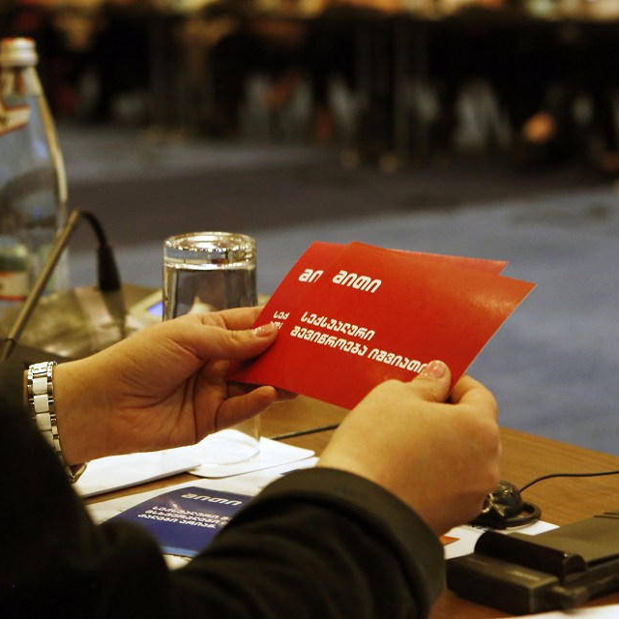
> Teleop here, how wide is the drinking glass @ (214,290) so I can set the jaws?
approximately 2.4 inches
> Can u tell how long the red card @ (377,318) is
approximately 7.0 inches
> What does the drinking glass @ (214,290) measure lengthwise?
approximately 6.1 inches
